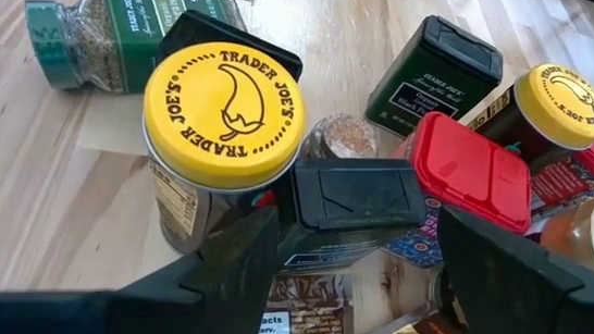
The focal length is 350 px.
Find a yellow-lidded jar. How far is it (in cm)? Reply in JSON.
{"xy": [224, 111], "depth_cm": 10.6}
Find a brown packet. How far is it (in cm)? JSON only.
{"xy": [306, 328], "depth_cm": 17.8}
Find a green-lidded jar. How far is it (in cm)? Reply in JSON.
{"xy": [96, 38], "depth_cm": 17.8}
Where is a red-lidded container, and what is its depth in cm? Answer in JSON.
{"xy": [577, 180], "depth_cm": 22.0}
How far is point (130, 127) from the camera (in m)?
0.203
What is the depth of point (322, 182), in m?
0.136
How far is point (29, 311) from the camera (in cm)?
3.5
